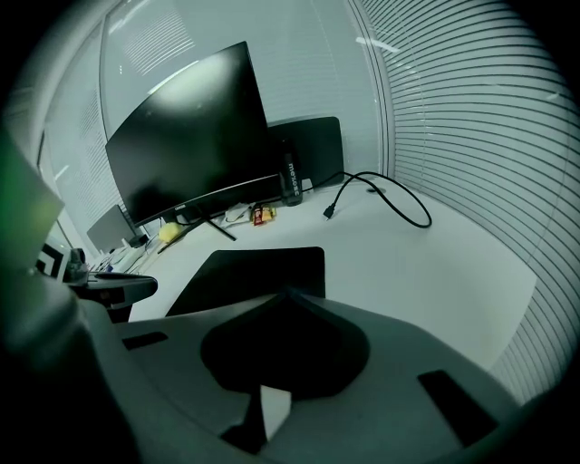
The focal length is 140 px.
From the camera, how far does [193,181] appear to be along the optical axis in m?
0.287

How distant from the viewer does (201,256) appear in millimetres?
290

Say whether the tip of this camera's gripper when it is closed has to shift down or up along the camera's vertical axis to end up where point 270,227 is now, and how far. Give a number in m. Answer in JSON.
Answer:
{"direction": "up", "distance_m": 0.059}

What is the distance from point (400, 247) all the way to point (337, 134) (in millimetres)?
387

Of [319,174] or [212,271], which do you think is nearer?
[212,271]

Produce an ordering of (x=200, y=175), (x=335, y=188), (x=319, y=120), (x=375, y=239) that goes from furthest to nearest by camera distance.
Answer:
(x=335, y=188) > (x=319, y=120) > (x=200, y=175) > (x=375, y=239)

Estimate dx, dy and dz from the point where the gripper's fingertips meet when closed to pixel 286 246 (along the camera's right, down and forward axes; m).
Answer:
(-0.001, -0.021, 0.157)

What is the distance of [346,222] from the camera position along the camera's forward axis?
0.950 ft

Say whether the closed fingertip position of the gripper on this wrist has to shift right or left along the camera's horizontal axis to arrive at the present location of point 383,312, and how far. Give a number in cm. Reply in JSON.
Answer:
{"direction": "right", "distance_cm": 11.8}

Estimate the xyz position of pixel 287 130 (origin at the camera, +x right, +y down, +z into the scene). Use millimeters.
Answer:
(-9, -293, 351)

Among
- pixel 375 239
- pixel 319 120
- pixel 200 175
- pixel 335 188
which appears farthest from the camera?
pixel 335 188

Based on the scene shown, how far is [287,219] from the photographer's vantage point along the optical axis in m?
0.348

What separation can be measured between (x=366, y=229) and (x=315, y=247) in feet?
0.380

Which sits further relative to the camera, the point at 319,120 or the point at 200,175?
the point at 319,120

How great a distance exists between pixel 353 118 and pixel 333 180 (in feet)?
0.811

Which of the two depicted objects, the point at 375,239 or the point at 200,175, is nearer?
the point at 375,239

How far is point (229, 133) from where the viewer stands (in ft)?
0.796

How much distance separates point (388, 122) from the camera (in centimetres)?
37.0

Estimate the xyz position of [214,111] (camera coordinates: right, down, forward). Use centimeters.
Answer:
(-16.3, -25.2, 21.4)

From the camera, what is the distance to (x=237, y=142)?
254 mm

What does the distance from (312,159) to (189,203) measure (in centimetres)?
38.2

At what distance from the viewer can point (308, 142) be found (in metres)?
0.377

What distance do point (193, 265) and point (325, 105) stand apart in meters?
0.611

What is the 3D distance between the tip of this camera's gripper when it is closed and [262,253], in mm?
152

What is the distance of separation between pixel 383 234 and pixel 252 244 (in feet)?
0.885

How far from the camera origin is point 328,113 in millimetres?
374

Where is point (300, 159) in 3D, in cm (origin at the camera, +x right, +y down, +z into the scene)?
(3.0, -22.3, 39.8)
